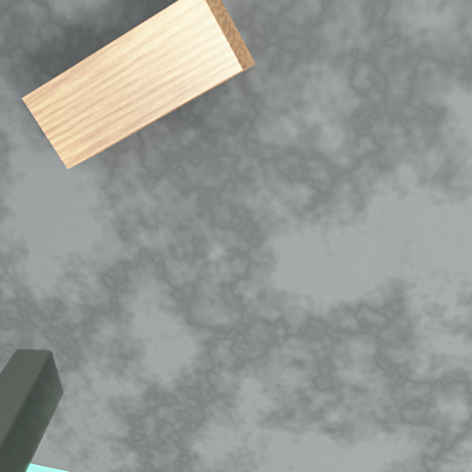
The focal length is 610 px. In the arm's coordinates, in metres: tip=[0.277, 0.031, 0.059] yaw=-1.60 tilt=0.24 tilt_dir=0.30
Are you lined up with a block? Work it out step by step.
Block: pixel (139, 79)
Where the gripper would land: (340, 202)
Error right in the picture ≈ -0.070 m
Error up in the picture ≈ 0.048 m
Picture right, in the arm's axes = (cos(yaw), sin(yaw)) = (cos(-1.60), sin(-1.60)) = (-0.029, -1.000)
Picture up, in the arm's axes = (-sin(yaw), cos(yaw)) = (1.000, -0.029)
Move = error right * picture right + error up * picture up = -0.070 * (-0.029, -1.000) + 0.048 * (1.000, -0.029) = (0.050, 0.069) m
Target = tip + move = (0.277, 0.031) + (0.050, 0.069) = (0.327, 0.100) m
Distance to move = sqrt(0.050^2 + 0.069^2) = 0.085 m
Lined up (within 0.02 m)? 0.085 >= 0.02, so no
